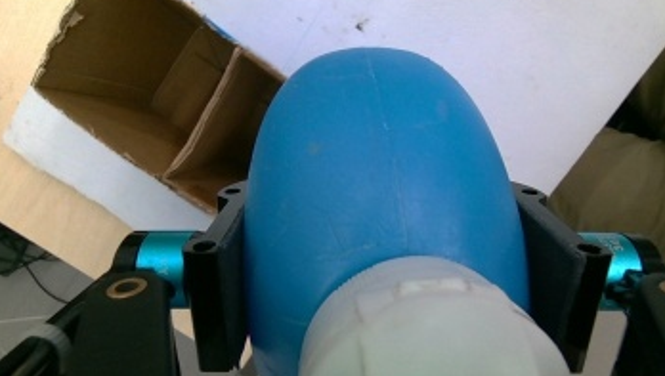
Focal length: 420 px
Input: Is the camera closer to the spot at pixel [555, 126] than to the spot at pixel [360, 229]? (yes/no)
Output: No.
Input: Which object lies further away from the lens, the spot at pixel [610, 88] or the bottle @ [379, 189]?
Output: The spot at pixel [610, 88].
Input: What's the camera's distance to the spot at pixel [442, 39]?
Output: 406 mm.
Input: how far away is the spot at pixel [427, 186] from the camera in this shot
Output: 82 mm.
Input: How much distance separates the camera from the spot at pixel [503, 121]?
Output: 415 mm.
